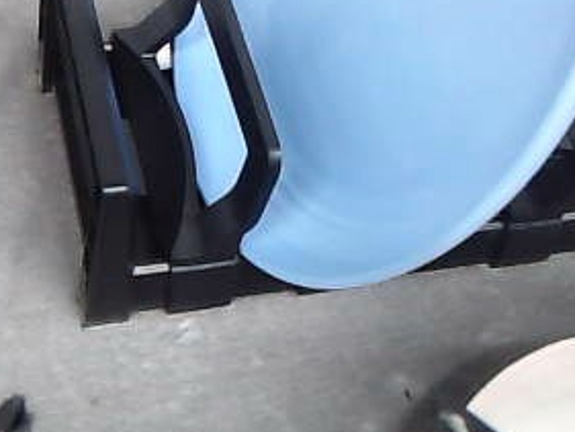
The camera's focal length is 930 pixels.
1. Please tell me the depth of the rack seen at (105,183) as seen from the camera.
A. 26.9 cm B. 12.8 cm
A
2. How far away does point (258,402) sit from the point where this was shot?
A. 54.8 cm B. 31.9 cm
B
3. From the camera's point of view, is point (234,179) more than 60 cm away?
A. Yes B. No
B
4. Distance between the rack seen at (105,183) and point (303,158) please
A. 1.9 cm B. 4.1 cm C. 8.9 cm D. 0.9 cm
C
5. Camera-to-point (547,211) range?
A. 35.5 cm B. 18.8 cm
A
